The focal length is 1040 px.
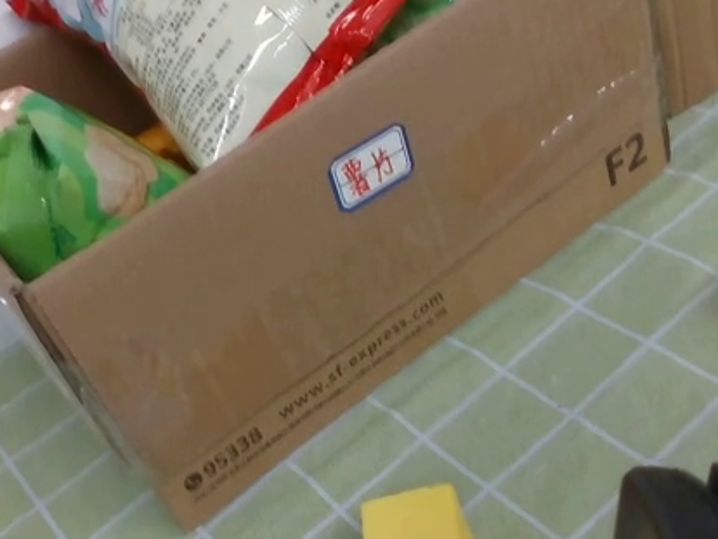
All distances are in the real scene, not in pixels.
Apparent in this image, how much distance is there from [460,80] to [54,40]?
229 mm

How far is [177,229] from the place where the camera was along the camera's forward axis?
372 mm

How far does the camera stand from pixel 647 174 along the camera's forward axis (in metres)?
0.534

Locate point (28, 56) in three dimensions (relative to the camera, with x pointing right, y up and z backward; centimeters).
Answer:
(-17.0, 11.0, -53.1)

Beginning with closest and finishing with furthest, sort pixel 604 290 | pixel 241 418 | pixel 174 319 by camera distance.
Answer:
1. pixel 174 319
2. pixel 241 418
3. pixel 604 290

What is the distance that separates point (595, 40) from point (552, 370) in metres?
0.144

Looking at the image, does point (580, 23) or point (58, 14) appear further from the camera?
point (58, 14)

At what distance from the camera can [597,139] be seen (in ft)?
1.634

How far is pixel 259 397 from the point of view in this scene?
1.422 ft

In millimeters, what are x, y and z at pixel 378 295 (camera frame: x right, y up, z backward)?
(9, -11, -453)

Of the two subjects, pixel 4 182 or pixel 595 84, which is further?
pixel 595 84

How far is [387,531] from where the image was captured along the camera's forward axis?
1.249 ft

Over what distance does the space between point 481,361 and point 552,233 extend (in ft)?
0.250

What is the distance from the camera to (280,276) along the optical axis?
41.2 cm

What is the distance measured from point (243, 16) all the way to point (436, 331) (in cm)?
17.0

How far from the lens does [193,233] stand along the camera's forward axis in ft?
1.236

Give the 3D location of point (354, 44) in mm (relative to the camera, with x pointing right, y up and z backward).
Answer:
(-2, 87, -407)

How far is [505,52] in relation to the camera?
0.436 meters

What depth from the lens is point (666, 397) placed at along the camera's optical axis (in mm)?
437

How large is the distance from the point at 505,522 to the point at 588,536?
32mm

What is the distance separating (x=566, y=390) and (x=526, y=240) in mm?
81

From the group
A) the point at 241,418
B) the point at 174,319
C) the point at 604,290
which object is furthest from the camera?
the point at 604,290

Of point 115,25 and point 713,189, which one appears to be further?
point 713,189
